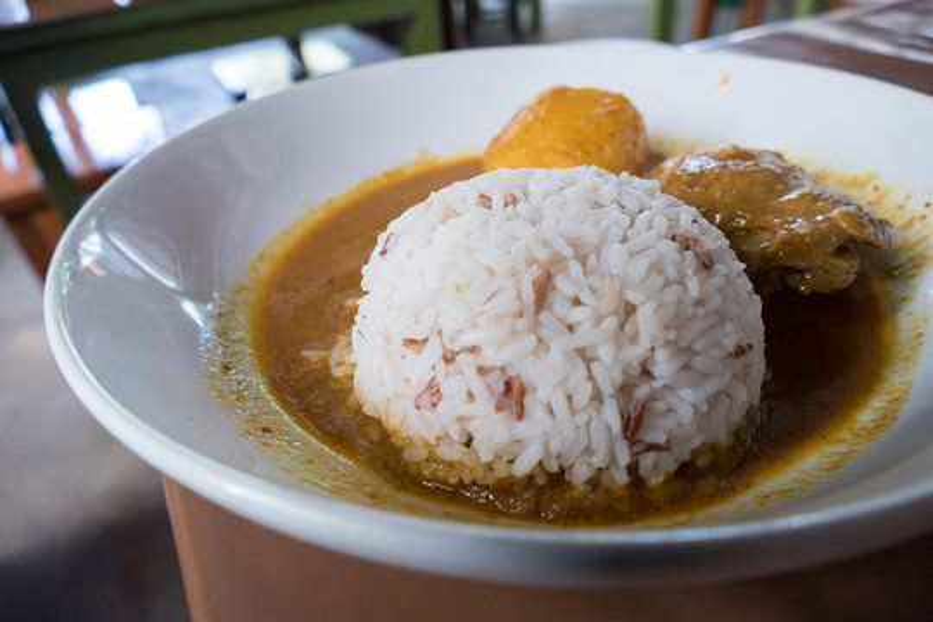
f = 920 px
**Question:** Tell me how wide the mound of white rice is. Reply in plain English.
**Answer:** Edge to edge, the mound of white rice spans 10.2 cm.

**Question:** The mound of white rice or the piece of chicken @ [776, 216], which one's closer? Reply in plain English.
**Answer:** Of the piece of chicken @ [776, 216] and the mound of white rice, the one in front from the camera's view is the mound of white rice.

